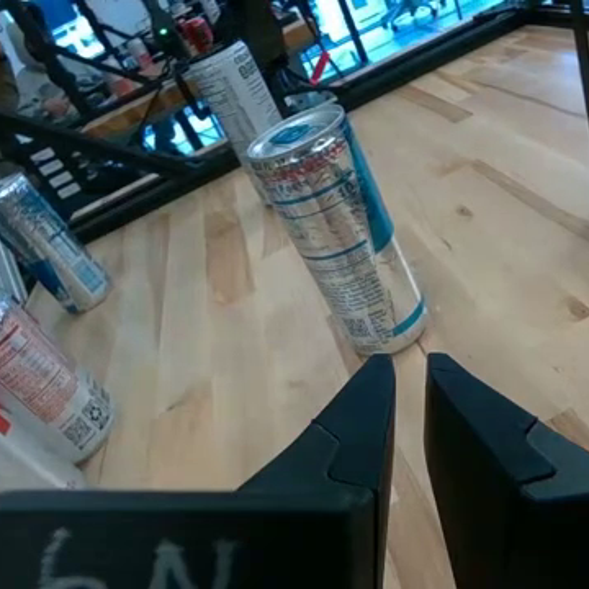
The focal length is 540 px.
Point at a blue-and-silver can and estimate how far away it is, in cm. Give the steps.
Location: (10, 205)
Opposite edges: (22, 262), (65, 223)
Size in pixels = sqrt((65 - 22)^2 + (262 - 223)^2) = 58 px
Real size: about 5.2 cm
Distance = focal length * real size / size in pixels = 540 * 5.2 / 58 = 48.4 cm
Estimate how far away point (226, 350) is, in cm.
36.1
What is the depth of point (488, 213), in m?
0.357
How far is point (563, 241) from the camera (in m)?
0.310
